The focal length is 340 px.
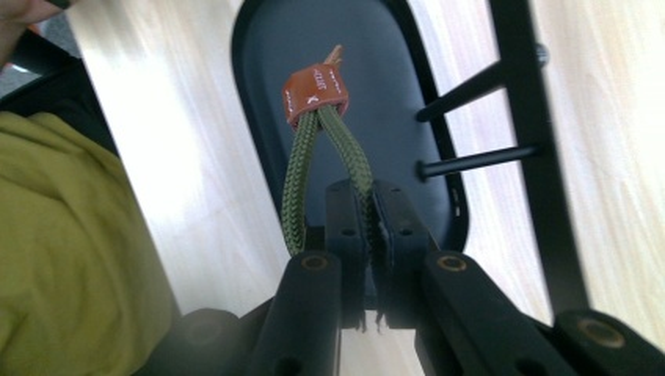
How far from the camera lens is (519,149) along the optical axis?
0.390 ft

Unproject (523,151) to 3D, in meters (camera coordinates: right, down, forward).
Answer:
(0.067, -0.013, 0.118)

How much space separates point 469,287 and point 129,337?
428 millimetres

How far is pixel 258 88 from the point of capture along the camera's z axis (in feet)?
0.985

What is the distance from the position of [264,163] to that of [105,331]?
268 mm

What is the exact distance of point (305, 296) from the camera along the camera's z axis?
62 millimetres

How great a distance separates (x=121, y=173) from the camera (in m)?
0.385

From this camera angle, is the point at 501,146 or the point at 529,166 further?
the point at 501,146

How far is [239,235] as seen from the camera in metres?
0.319

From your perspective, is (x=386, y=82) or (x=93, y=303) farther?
(x=93, y=303)

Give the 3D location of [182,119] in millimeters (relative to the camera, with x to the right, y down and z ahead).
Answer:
(-135, -63, 309)

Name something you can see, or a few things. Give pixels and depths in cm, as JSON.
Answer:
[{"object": "yellow-green garment", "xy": [69, 242], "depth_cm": 34.9}]

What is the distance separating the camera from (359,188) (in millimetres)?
111

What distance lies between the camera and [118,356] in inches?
15.21

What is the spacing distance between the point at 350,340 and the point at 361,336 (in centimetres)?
1.2

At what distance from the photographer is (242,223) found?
1.043 feet
